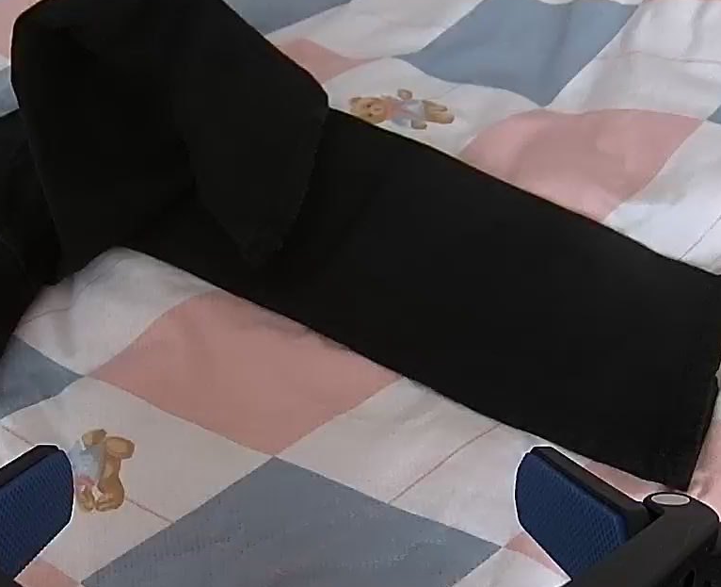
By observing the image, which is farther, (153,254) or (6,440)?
(153,254)

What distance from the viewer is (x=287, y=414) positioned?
40.6 cm

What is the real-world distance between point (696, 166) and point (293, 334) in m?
0.306

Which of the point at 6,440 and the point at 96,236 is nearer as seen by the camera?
the point at 6,440

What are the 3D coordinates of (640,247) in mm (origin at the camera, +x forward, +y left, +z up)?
(463, -195, 32)

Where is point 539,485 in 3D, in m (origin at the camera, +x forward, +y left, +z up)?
(0.128, -0.034, -0.036)

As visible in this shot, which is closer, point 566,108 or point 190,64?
point 190,64

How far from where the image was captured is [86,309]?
44.6cm

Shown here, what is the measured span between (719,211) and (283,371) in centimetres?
31.8

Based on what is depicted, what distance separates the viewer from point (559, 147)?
0.510 meters

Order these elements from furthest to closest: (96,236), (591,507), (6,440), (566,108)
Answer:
1. (566,108)
2. (96,236)
3. (6,440)
4. (591,507)

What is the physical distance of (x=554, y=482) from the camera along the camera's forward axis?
12.2 cm

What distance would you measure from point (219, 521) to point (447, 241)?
22.9 cm

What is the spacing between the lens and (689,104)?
482 millimetres

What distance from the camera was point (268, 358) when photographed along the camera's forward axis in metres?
0.426

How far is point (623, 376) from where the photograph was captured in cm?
41.0

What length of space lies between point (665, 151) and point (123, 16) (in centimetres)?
38.7

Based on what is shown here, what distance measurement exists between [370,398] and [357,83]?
0.270 meters

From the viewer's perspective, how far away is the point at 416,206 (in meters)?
0.480

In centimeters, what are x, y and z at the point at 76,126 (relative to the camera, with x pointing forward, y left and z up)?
(42.8, 18.5, 11.1)

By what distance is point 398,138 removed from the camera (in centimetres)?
51.3

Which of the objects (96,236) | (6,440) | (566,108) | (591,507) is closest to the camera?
(591,507)

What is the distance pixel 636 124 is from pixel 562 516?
0.443m
